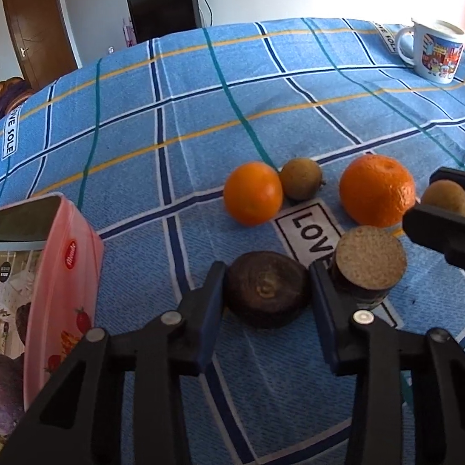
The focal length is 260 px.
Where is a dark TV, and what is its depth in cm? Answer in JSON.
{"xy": [167, 8], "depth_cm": 119.9}
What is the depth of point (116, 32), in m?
1.91
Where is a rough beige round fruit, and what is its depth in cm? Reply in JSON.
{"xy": [301, 181], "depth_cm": 15.5}
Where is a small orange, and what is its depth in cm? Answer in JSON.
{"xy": [377, 191], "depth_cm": 13.1}
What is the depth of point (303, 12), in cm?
100.4
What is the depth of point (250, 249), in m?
0.14
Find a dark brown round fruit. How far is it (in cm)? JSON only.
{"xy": [266, 289], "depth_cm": 10.1}
